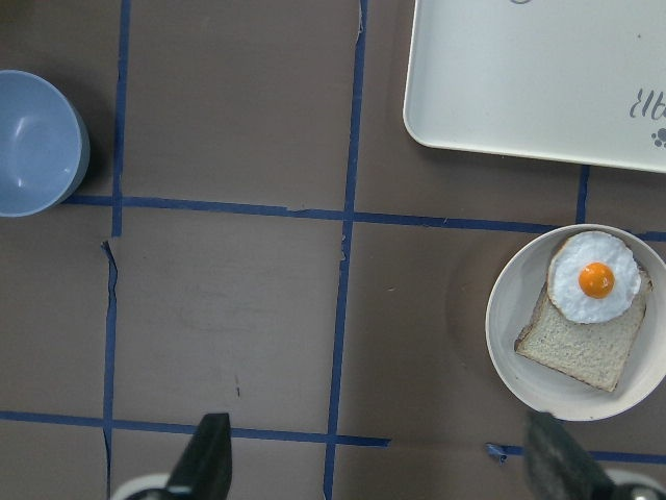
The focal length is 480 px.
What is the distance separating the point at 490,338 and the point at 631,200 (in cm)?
20.7

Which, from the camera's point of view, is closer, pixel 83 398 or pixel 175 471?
pixel 175 471

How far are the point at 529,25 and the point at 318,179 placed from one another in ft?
0.866

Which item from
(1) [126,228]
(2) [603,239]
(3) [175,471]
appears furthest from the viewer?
(1) [126,228]

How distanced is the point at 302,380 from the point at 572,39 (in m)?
0.450

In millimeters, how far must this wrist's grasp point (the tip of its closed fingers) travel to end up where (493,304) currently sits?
355

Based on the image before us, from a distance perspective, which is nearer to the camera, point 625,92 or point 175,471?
point 175,471

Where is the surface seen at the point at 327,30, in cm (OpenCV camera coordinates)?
(-1.1, -22.3, 49.0)

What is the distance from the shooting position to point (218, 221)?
0.504 metres

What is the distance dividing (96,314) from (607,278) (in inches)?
20.61

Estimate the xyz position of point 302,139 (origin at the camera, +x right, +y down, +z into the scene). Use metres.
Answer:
(-0.036, -0.114, 0.498)

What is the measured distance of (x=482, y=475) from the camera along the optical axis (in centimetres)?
51.9

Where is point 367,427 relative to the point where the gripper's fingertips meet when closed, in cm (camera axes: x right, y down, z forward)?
(2.1, 13.3, 35.6)

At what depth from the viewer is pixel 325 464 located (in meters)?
0.520

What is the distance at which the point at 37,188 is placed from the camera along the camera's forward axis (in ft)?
1.633

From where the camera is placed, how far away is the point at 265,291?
1.667 ft

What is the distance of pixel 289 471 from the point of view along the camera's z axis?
0.521 meters

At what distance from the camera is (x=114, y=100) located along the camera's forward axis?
49.7 centimetres

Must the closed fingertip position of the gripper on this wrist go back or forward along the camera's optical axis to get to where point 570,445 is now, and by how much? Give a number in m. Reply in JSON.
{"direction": "back", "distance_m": 0.038}

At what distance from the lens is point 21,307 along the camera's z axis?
1.677 feet

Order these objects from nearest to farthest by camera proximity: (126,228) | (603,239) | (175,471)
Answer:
(175,471), (603,239), (126,228)

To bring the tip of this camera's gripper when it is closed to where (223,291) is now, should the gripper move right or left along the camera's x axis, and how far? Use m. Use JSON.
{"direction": "left", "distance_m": 0.133}

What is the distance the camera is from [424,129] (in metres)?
0.494

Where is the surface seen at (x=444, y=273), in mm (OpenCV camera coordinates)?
(112, 25, 505)

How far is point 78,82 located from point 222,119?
0.153 meters

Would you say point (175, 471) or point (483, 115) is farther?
point (483, 115)

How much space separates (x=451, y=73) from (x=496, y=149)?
3.56 inches
